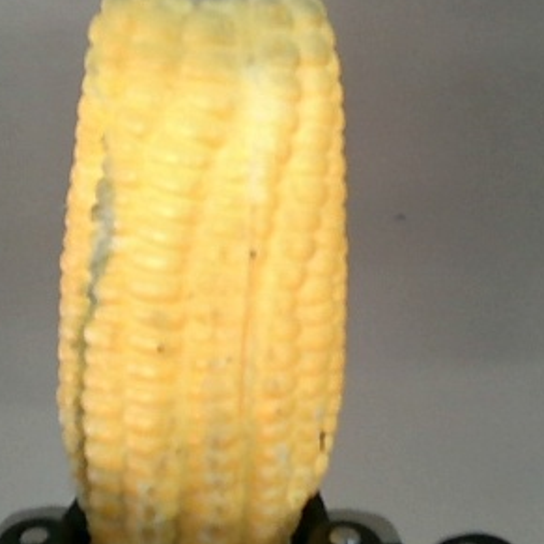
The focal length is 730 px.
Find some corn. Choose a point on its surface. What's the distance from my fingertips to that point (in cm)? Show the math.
Where the fingertips would meet: pixel (213, 481), depth ≈ 16.4 cm
Corn: pixel (204, 260), depth ≈ 10.9 cm
Forward = object depth - fingertip depth = 10.9 - 16.4 = -5.5 cm
Right of the fingertips ≈ 0.2 cm
Down from the fingertips ≈ -5.3 cm
Distance = √(forward² + right² + down²) = √((-5.5)² + 0.2² + (-5.3)²) = 7.6 cm
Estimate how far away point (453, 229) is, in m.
0.28
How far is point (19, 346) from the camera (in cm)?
31.1
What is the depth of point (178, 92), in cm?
10.7
